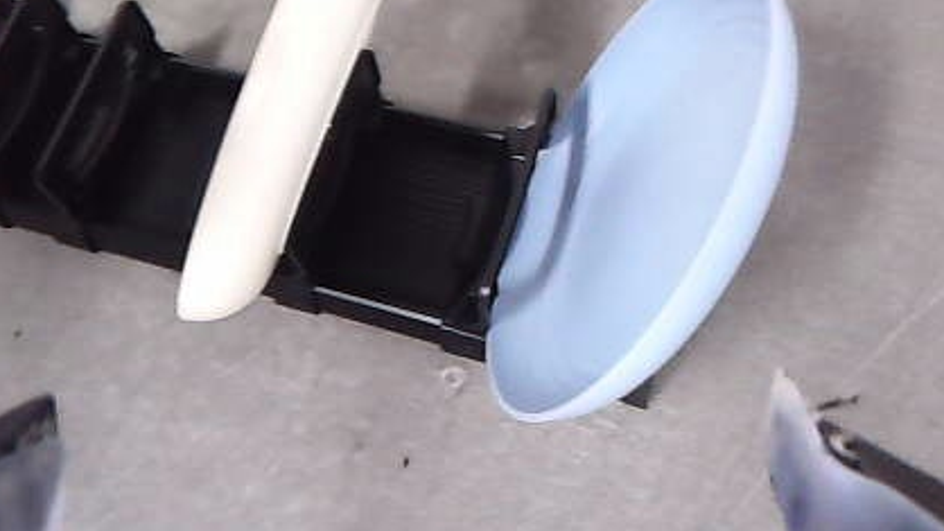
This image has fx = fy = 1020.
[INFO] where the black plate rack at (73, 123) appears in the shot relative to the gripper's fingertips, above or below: above
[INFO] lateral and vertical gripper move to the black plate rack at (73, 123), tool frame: left by 0.175 metres, then down by 0.062 metres
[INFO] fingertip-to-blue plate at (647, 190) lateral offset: right by 0.095 metres
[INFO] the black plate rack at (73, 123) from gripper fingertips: 0.422 metres
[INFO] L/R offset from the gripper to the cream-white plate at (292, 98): left by 0.045 metres
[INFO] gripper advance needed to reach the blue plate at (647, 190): 0.294 metres
